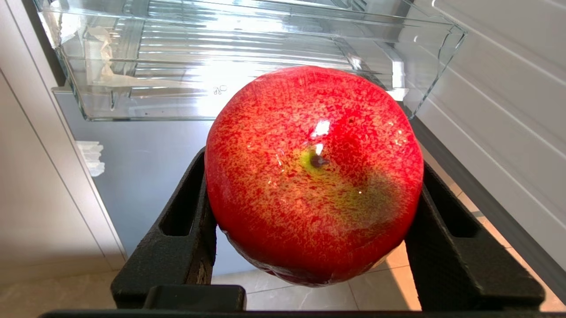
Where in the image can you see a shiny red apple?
(314,176)

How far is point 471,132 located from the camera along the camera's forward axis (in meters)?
0.399

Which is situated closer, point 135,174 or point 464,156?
point 464,156

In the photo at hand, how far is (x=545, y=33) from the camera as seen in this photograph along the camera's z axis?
0.993 feet

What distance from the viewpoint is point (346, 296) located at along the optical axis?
3.520 feet

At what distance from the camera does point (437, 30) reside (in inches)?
15.40

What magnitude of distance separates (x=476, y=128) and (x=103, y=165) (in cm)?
64.1

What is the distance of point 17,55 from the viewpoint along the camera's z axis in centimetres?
45.5

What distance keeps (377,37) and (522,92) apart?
22.9 cm

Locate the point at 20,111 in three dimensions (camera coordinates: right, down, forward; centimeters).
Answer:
(-48.5, -9.1, 51.8)

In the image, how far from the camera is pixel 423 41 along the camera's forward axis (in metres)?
0.414

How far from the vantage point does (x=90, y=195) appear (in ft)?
2.330

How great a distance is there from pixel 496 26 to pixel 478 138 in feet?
0.470

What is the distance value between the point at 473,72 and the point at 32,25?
0.647 meters

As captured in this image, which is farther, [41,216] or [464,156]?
[41,216]

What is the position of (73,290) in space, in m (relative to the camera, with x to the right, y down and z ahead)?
(-0.706, 0.434, 0.941)

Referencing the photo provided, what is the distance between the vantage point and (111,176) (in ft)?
1.880

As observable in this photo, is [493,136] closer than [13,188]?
Yes
